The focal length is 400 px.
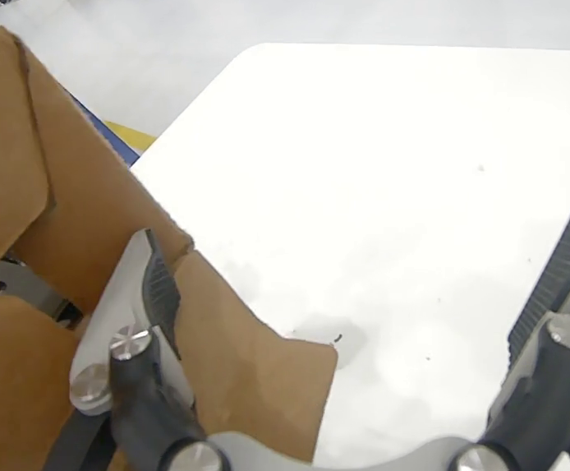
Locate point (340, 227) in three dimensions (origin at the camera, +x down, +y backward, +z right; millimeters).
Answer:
(-8, -398, 62)

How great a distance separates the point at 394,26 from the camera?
177.4 centimetres

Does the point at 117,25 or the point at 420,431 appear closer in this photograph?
the point at 420,431

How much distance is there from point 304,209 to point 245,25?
252.7 centimetres

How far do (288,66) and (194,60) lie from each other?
223.9 centimetres

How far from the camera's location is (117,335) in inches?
3.67

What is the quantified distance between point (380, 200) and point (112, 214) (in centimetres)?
30.8

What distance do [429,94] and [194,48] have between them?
2668mm

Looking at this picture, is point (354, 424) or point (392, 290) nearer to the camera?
point (354, 424)

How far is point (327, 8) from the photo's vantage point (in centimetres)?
219.1

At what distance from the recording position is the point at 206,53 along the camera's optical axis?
258.0cm

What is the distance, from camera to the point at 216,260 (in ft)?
1.49

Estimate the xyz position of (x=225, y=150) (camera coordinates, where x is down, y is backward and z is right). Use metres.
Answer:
(-0.120, -0.570, -0.077)

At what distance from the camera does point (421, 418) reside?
0.27 meters

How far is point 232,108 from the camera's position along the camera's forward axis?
627mm

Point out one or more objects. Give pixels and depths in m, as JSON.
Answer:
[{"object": "table", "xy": [453, 138], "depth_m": 0.393}]

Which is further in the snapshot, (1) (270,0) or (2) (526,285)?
(1) (270,0)

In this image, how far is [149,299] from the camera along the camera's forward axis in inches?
4.22
